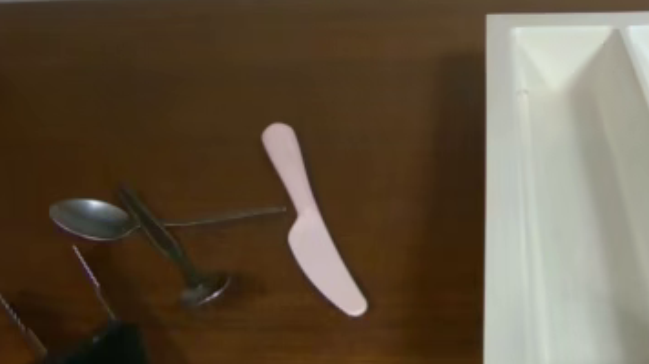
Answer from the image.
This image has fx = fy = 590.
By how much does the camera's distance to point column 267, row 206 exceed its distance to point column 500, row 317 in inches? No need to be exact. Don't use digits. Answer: six inches
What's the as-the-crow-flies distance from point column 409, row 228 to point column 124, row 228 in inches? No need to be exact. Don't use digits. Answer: seven inches
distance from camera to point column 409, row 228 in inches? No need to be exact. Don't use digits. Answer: thirteen inches
